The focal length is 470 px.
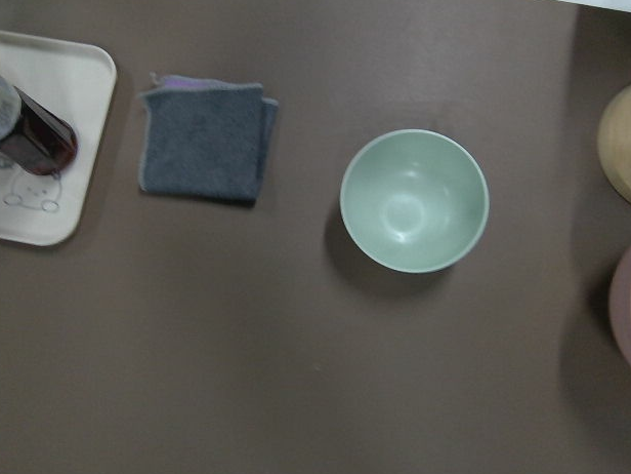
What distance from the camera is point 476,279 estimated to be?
47.1 cm

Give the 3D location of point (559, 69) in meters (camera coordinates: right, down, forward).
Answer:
(0.257, -0.176, 0.497)

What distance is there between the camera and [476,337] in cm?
46.4

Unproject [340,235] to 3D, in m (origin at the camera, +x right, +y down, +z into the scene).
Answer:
(0.025, -0.002, 0.481)

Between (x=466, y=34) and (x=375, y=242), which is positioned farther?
(x=466, y=34)

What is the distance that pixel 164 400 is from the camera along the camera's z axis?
465 mm

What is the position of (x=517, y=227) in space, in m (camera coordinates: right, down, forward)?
(0.203, -0.010, 0.477)

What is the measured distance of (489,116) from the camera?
0.493 meters

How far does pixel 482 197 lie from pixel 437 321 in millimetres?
128

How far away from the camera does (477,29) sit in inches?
19.90

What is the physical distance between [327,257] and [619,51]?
37.8cm

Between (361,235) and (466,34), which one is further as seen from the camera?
(466,34)

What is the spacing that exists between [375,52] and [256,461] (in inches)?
16.98

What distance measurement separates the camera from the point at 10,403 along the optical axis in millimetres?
468

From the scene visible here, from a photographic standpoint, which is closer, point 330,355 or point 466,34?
point 330,355

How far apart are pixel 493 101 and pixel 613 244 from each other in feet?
0.615

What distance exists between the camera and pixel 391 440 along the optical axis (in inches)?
17.85

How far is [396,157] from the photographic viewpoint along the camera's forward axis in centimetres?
45.8

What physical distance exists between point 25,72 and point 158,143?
17.5 centimetres

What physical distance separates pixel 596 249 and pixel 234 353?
37.4cm

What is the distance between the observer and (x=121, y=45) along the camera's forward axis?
516mm
